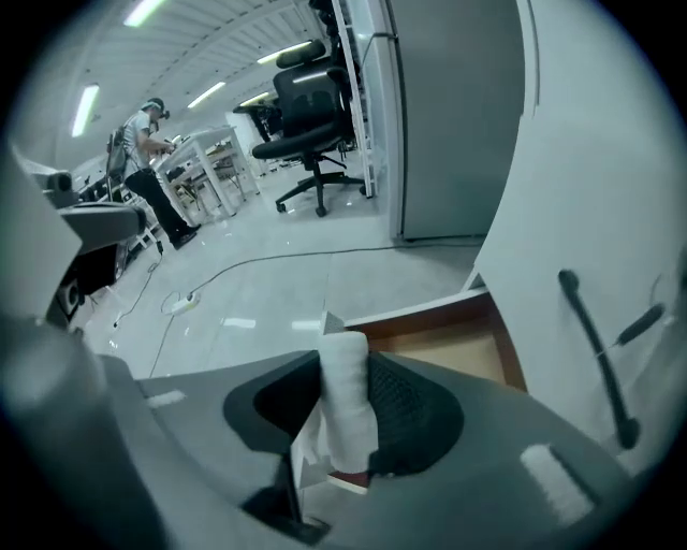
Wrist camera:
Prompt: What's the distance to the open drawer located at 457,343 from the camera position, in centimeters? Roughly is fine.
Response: About 26cm

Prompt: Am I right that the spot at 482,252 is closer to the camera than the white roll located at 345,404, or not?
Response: No

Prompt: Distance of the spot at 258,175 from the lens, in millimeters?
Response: About 2526mm

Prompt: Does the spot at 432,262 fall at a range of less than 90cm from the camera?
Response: Yes

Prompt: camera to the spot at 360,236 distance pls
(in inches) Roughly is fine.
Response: About 29in

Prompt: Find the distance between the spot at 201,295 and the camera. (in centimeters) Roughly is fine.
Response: About 66cm

